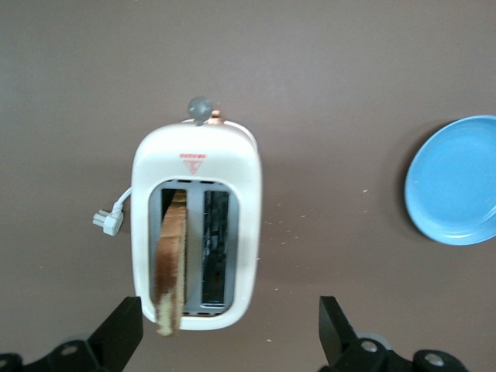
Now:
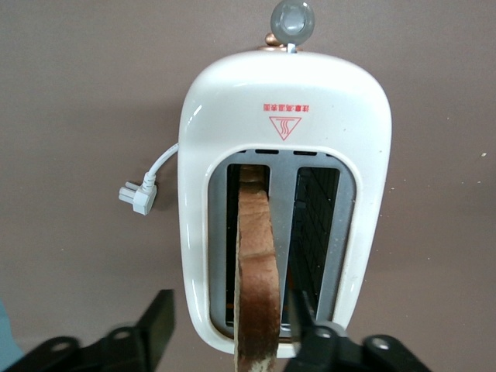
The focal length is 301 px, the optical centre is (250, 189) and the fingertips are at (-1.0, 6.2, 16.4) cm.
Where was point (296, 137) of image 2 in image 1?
[200, 172]
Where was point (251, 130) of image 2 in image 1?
[173, 168]
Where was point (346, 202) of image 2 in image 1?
[234, 213]
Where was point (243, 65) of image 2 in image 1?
[169, 132]
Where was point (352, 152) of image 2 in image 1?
[233, 181]
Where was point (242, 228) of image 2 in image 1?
[165, 223]
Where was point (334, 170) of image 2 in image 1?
[225, 193]
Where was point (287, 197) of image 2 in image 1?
[198, 209]
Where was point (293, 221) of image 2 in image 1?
[205, 228]
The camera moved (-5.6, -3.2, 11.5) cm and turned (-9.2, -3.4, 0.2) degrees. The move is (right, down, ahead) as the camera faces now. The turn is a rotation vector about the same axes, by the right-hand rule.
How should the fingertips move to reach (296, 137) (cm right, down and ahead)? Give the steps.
Match in image 1: (200, 172)
Lens distortion: small
Corrected for the turn = (200, 172) rotated by (9.2, 3.4, -0.2) degrees = (217, 123)
Parallax in x = 217 − 296 = -79 px
Pixels from centre = 217 − 250 = -33 px
Depth = (focal length × move right − pixels from centre × move ahead) / parallax = (301 × (-5.6) − (-33) × 11.5) / (-79) = (-1685.6 − (-379.5)) / (-79) = -1306.1 / (-79) = 16.5 cm
Right of the camera = (x − centre x) × depth / focal length = (296 − 250) × 16.5 / 301 = 2.5 cm
Down from the camera = (y − centre y) × depth / focal length = (137 − 189) × 16.5 / 301 = -2.9 cm
From the fingertips = (right, down, depth) − fingertips = (2.5, -2.9, 16.5) − (-1.0, 6.2, 16.4) = (3.5, -9.1, 0.1) cm
Between the fingers? no
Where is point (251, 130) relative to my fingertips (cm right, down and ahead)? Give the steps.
Match in image 1: (173, 168)
Lens distortion: small
Corrected for the turn = (173, 168) rotated by (9.2, 3.4, -0.2) degrees = (190, 119)
Parallax in x = 190 − 251 = -61 px
Pixels from centre = 190 − 250 = -60 px
Depth = (focal length × move right − pixels from centre × move ahead) / parallax = (301 × (-5.6) − (-60) × 11.5) / (-61) = (-1685.6 − (-690)) / (-61) = -995.6 / (-61) = 16.3 cm
Right of the camera = (x − centre x) × depth / focal length = (251 − 250) × 16.3 / 301 = 0.1 cm
Down from the camera = (y − centre y) × depth / focal length = (130 − 189) × 16.3 / 301 = -3.2 cm
From the fingertips = (right, down, depth) − fingertips = (0.1, -3.2, 16.3) − (-1.0, 6.2, 16.4) = (1.1, -9.4, -0.1) cm
Between the fingers? no
